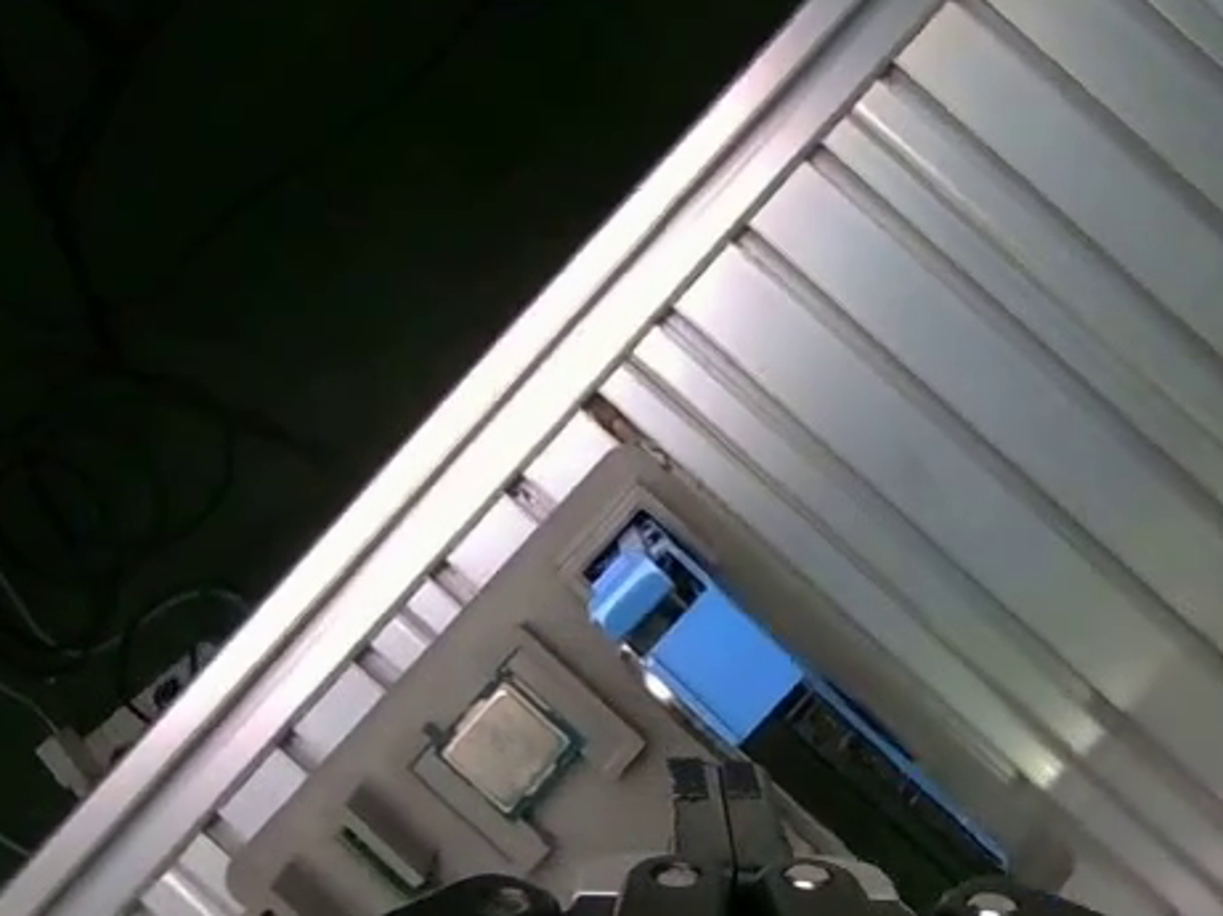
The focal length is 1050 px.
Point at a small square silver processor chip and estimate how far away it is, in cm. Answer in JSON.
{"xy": [502, 747], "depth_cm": 34.6}
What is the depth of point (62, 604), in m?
1.18
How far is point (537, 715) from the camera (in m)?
0.35
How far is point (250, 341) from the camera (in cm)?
119.4
